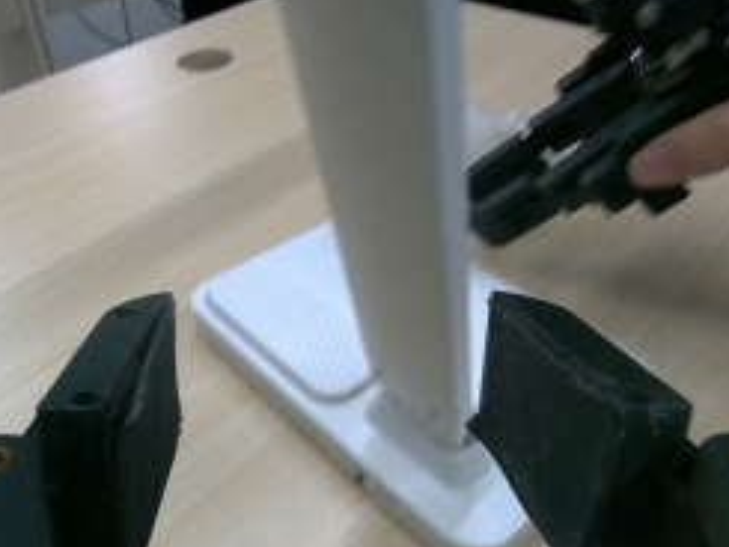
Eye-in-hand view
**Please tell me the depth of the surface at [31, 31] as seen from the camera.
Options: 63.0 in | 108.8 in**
63.0 in

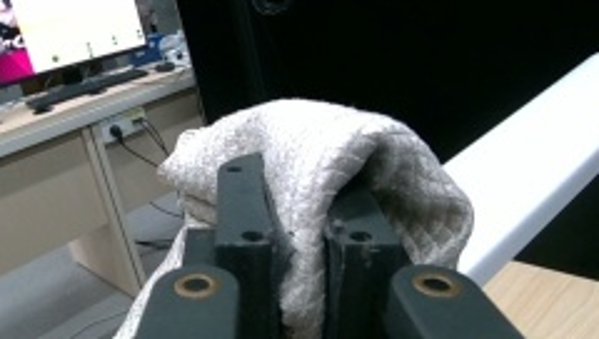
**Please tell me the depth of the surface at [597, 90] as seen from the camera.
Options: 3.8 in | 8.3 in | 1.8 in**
8.3 in

